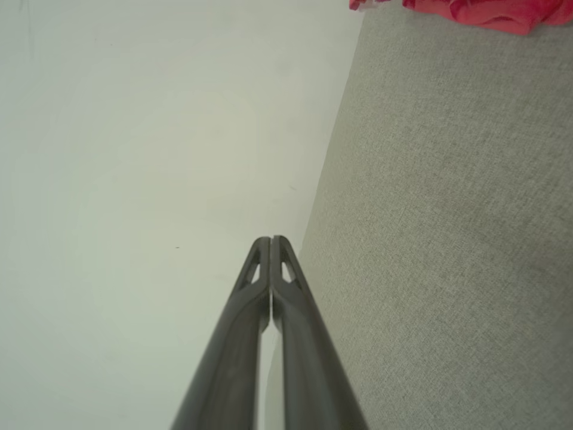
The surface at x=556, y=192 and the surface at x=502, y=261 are 4.1 centimetres apart.
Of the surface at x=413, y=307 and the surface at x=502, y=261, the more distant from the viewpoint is the surface at x=413, y=307.
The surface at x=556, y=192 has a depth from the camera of 13.4 centimetres.
